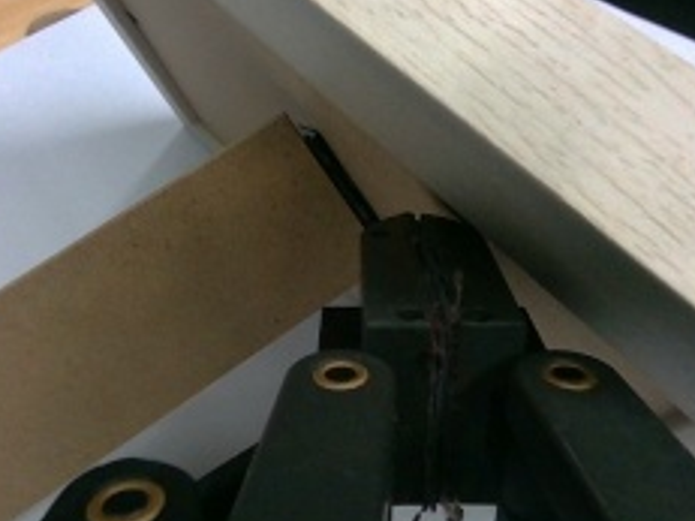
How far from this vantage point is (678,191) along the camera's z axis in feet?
0.263

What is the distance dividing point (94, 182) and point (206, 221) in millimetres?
131

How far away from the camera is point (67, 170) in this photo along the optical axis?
293 mm

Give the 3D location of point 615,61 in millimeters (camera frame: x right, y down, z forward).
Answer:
(37, -27, 88)

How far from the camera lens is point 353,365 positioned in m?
0.076

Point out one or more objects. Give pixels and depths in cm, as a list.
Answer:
- brown fibreboard strut (46, 371): 18.4 cm

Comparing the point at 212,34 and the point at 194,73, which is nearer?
the point at 212,34

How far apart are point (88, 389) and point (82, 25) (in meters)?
0.244

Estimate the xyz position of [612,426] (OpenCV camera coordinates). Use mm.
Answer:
(26, 16, 65)

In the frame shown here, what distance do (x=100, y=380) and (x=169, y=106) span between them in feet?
0.572

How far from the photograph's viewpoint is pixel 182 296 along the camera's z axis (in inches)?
7.64

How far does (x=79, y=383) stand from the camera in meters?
0.191

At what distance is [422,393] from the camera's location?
0.269ft

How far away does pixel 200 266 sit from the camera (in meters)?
0.192

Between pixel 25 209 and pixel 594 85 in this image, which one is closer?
pixel 594 85

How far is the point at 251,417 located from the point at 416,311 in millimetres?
164

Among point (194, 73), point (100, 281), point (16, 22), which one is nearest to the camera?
point (100, 281)

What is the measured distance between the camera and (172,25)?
208 mm
